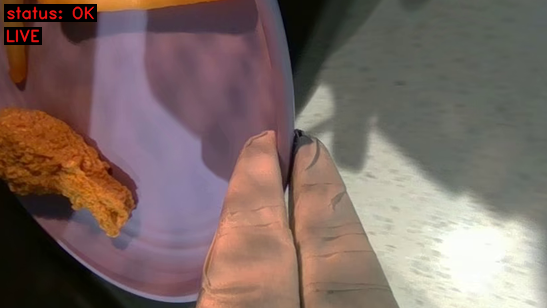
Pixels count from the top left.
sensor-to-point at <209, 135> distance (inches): 7
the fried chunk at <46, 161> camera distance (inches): 7
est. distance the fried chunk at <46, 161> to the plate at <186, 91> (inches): 3
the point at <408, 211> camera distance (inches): 9
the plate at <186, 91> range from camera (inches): 7
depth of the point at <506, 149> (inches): 8
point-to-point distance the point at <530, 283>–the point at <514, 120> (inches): 3
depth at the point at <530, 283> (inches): 9
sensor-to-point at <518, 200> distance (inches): 8
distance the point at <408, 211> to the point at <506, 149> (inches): 2
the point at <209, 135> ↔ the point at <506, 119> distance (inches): 5
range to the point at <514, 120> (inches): 8
